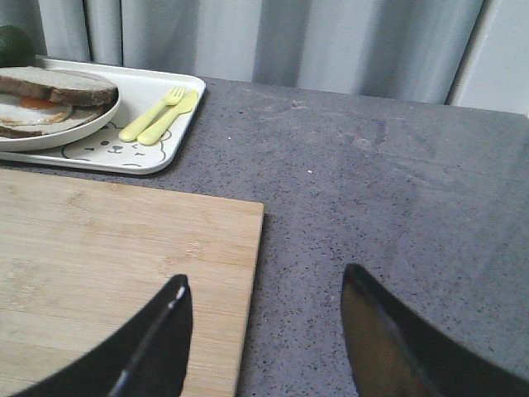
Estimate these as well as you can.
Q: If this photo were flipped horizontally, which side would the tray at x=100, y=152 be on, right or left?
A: right
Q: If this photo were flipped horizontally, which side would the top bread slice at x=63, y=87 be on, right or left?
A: right
